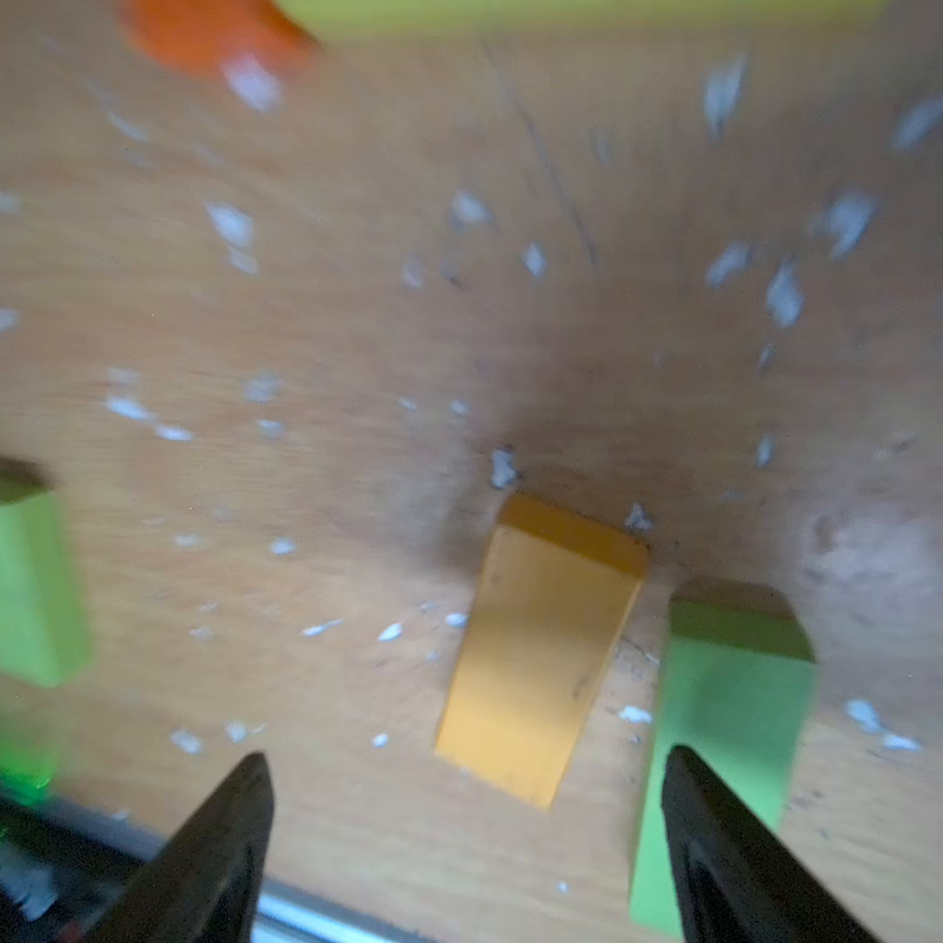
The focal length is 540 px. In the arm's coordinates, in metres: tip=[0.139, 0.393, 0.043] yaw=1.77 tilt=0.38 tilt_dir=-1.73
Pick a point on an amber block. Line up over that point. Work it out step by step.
Amber block: pixel (543, 655)
Where the gripper would land: (491, 700)
Offset right in the image: about 0.011 m
Offset up in the image: about 0.012 m
Image right, in the arm's axes = (cos(yaw), sin(yaw)) = (cos(1.77), sin(1.77)) = (-0.198, 0.980)
Image up, in the arm's axes = (-sin(yaw), cos(yaw)) = (-0.980, -0.198)
Move = offset right * image right + offset up * image up = 0.011 * (-0.198, 0.980) + 0.012 * (-0.980, -0.198) = (-0.014, 0.008) m
Goal = tip + move = (0.139, 0.393) + (-0.014, 0.008) = (0.125, 0.401) m
Distance to move = sqrt((-0.014)^2 + 0.008^2) = 0.016 m
Lined up to begin with (within 0.02 m)? 0.016 < 0.02, so yes
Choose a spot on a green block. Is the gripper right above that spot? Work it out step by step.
Green block: pixel (727, 712)
Where the gripper would land: (491, 700)
Offset right in the image: about 0.044 m
Offset up in the image: about 0.007 m, after correcting for the viewing angle (in raw pixels, the point is below the landing spot)
Image right, in the arm's axes = (cos(yaw), sin(yaw)) = (cos(1.77), sin(1.77)) = (-0.198, 0.980)
Image up, in the arm's axes = (-sin(yaw), cos(yaw)) = (-0.980, -0.198)
Move = offset right * image right + offset up * image up = 0.044 * (-0.198, 0.980) + 0.007 * (-0.980, -0.198) = (-0.016, 0.042) m
Goal = tip + move = (0.139, 0.393) + (-0.016, 0.042) = (0.123, 0.435) m
Distance to move = sqrt((-0.016)^2 + 0.042^2) = 0.045 m
Lined up (within 0.02 m)? 0.045 >= 0.02, so no
